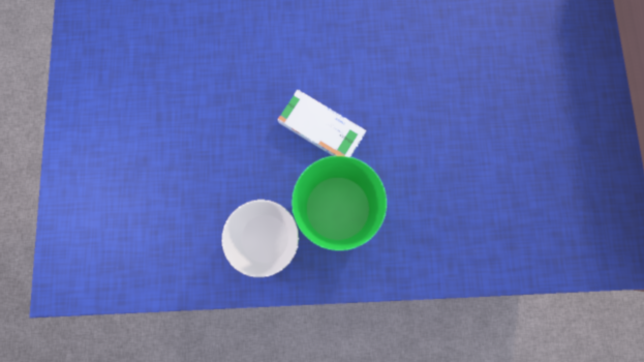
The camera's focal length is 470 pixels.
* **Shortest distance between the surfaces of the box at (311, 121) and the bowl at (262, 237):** 12.6 centimetres
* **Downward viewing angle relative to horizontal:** 82°
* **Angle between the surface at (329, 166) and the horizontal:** 82°
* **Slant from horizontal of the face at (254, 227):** 0°
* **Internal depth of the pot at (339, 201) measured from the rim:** 11.0 centimetres
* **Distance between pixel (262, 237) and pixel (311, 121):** 21.4 centimetres
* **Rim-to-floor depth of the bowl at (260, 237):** 5.5 centimetres
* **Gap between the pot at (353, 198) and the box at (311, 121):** 2.3 centimetres
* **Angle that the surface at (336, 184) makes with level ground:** 0°
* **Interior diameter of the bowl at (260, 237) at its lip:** 11.6 centimetres
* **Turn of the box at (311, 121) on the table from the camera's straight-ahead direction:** 53°
